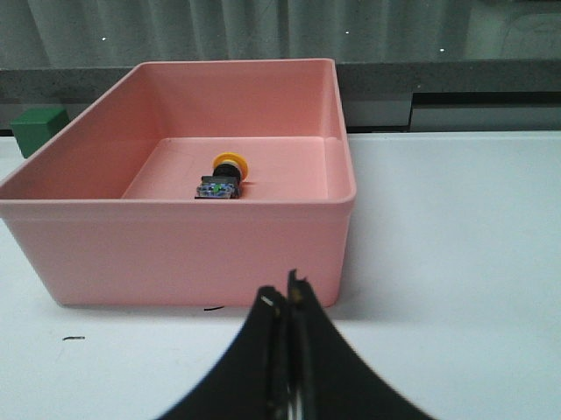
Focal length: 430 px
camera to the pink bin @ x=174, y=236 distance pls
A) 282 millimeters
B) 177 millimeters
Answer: A)
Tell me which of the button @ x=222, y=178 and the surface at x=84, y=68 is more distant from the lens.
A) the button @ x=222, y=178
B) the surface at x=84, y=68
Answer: B)
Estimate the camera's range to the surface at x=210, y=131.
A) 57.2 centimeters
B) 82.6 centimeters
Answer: A)
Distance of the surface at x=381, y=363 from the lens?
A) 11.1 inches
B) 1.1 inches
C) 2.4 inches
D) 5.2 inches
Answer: A)
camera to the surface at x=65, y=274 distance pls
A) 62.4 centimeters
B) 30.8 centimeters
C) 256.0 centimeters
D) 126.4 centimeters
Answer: B)
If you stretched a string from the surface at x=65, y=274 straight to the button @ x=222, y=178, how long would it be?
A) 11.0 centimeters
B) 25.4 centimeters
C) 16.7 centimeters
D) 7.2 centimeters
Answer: C)
